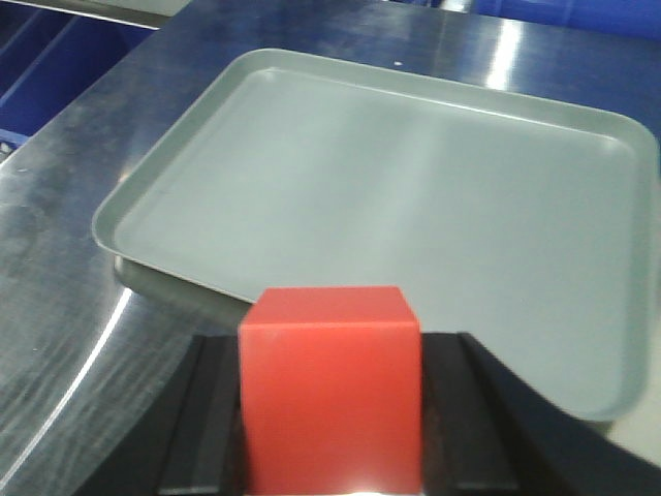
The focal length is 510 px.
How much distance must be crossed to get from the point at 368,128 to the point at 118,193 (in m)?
0.187

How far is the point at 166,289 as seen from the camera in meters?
0.312

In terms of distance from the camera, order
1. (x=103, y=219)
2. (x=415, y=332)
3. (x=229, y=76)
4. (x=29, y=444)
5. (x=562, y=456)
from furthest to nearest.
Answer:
(x=229, y=76) → (x=103, y=219) → (x=29, y=444) → (x=415, y=332) → (x=562, y=456)

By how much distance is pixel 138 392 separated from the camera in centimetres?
27.3

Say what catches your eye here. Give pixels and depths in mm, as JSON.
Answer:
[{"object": "shallow grey tray", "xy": [434, 186], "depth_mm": 352}, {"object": "red block", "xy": [331, 393], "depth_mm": 92}, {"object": "steel table", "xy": [62, 238], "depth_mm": 343}]

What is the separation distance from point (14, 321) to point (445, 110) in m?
0.331

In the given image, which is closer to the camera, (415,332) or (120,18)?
(415,332)

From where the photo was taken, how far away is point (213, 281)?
0.311m

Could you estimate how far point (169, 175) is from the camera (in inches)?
14.64

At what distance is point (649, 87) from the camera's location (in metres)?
0.405

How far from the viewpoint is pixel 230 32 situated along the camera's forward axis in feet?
1.630

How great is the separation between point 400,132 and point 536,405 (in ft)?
1.072

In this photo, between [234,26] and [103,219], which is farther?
[234,26]

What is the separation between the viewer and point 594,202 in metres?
0.336

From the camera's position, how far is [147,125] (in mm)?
412

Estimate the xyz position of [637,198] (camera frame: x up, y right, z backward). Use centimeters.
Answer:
(2.1, 20.2, -33.8)

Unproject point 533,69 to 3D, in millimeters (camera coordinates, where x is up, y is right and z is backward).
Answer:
(135, 170, -430)
